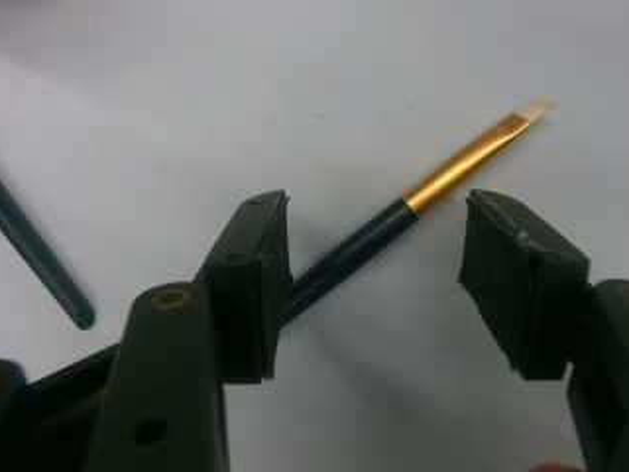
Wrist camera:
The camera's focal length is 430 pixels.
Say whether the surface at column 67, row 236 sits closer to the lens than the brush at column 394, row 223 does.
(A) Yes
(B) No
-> B
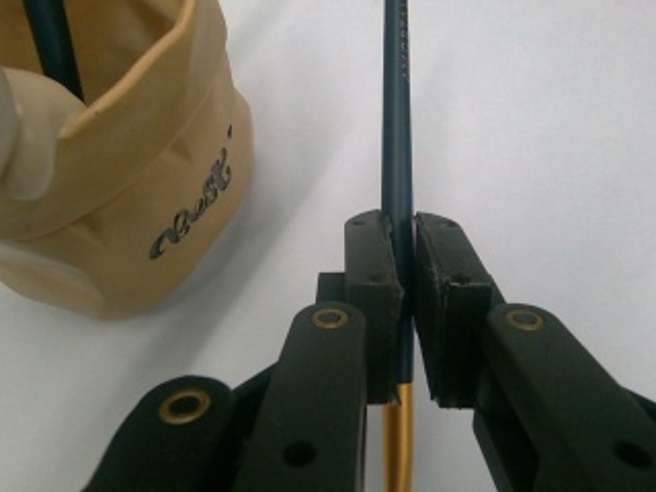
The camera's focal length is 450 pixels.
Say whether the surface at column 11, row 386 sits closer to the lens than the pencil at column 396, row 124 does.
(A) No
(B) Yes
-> A
